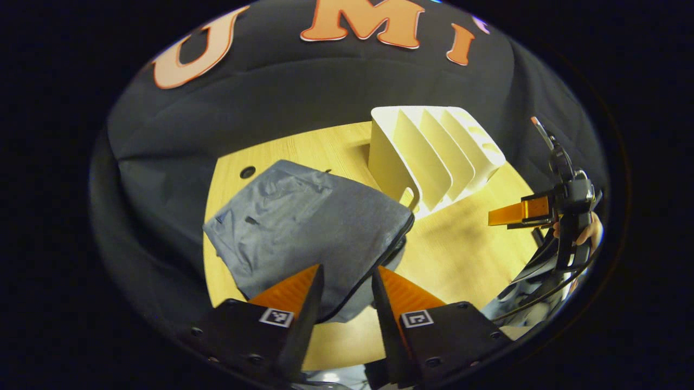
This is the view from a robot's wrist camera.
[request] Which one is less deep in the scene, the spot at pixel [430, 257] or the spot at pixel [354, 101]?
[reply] the spot at pixel [430, 257]
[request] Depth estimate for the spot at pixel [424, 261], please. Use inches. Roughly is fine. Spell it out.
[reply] thirteen inches
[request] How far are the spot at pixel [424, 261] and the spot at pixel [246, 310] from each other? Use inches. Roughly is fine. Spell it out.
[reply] fourteen inches
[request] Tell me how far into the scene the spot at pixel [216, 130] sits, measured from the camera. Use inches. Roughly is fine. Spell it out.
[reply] sixteen inches
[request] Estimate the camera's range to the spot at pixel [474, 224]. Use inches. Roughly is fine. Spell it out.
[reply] fifteen inches
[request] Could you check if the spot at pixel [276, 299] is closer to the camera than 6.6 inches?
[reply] yes
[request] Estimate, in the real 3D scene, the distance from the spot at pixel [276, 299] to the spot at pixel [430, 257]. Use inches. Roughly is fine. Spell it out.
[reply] fourteen inches
